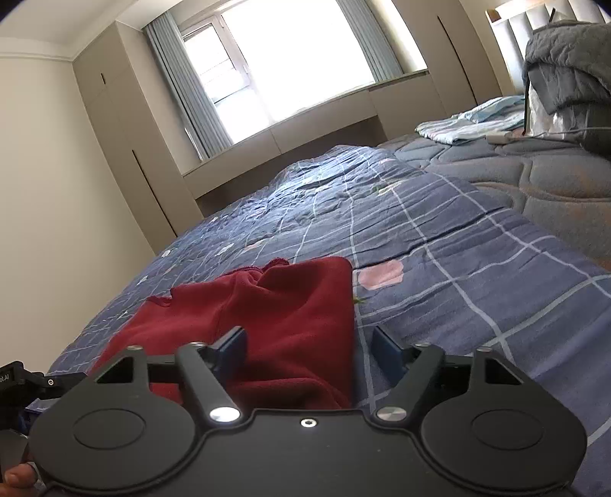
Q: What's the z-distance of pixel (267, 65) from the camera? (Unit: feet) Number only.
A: 6.6
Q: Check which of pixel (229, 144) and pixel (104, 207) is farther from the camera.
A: pixel (229, 144)
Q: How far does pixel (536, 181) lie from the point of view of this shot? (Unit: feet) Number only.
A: 1.0
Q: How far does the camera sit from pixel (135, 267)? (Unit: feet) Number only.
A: 5.8
